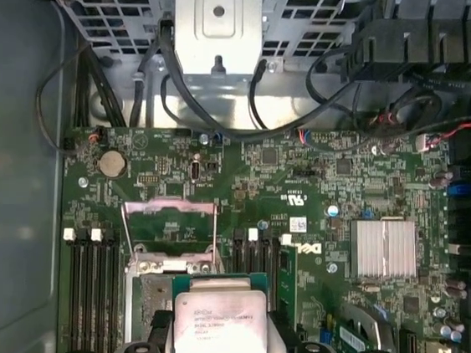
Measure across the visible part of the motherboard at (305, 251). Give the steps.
True size ≈ 29.4 cm
Edges: (62, 232), (449, 263)
Apparent size = √((449 − 62)² + (263 − 232)²) = 388 px
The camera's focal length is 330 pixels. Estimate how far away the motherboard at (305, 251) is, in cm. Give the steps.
Distance = focal length × true size ÷ apparent size = 330 × 29.4 ÷ 388 = 25.0 cm
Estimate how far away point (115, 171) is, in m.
0.255
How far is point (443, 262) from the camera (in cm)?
25.4
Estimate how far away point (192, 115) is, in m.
0.277
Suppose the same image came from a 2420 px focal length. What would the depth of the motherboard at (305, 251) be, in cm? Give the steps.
Distance = focal length × true size ÷ apparent size = 2420 × 29.4 ÷ 388 = 183.4 cm
